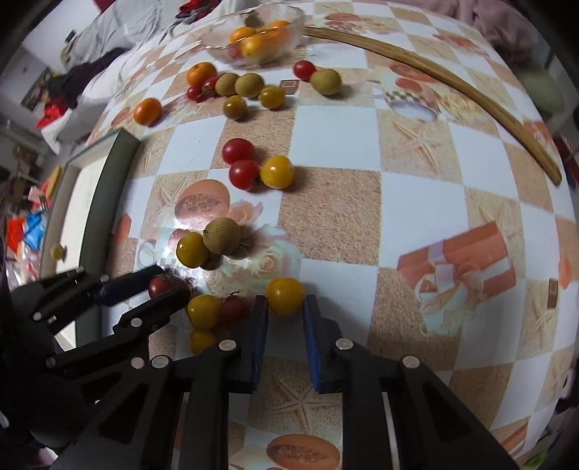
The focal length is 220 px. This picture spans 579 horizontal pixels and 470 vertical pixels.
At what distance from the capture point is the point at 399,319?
11.4 centimetres

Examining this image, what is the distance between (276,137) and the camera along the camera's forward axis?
159mm

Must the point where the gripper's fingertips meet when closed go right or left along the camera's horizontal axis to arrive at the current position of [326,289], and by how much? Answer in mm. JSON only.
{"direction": "right", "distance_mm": 24}

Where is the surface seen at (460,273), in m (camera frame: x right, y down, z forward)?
(0.112, 0.017, 0.108)

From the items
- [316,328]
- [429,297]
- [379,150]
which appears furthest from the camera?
[379,150]

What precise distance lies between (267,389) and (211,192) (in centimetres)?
14.7

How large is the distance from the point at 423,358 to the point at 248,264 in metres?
0.128

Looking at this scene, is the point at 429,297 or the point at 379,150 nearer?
the point at 429,297

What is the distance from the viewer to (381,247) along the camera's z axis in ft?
0.409

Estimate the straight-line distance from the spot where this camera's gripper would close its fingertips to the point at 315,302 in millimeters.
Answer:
25

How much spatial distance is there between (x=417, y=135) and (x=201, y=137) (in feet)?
0.612

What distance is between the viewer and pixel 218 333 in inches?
5.23

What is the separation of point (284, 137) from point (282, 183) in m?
0.050

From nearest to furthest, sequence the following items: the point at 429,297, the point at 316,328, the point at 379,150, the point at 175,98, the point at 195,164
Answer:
the point at 316,328 → the point at 429,297 → the point at 379,150 → the point at 195,164 → the point at 175,98

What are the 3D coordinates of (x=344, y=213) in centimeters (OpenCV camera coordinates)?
(3.7, -2.0, 13.5)

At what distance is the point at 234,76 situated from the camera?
0.539 ft

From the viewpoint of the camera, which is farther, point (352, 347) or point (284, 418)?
point (284, 418)

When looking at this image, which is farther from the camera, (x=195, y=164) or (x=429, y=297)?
(x=195, y=164)

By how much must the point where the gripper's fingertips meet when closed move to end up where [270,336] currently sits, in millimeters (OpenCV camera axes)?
(-10, 20, 1)

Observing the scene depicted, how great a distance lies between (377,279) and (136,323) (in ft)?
0.464

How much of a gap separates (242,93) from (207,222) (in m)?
0.123

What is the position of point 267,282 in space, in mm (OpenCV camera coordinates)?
(-11, 23, 138)

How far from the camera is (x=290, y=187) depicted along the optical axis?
0.482 ft

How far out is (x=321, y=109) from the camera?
155 mm

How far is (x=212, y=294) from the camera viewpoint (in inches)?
5.71

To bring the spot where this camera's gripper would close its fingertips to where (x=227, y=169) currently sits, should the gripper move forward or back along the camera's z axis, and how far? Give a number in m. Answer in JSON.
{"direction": "forward", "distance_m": 0.034}

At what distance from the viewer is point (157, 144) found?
0.647ft
